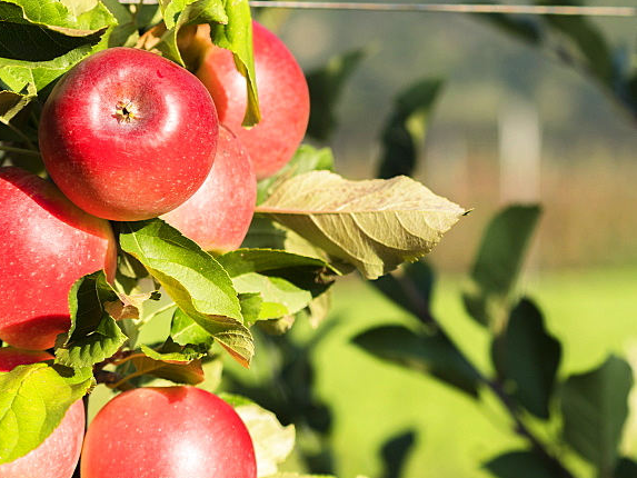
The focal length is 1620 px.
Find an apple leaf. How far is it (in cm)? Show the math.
Location: (364, 217)
Opposite edges: (259, 206), (448, 228)
Size in pixels = √((448 − 259)² + (228 − 206)²) = 190 px
Real size ≈ 7.8 cm
Depth = focal length × real size / size in pixels = 1620 × 7.8 / 190 = 66.5 cm
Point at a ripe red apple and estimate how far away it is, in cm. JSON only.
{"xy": [171, 477], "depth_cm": 64.1}
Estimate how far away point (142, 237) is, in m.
0.64
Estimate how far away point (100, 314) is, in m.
0.61
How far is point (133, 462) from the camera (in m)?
0.64
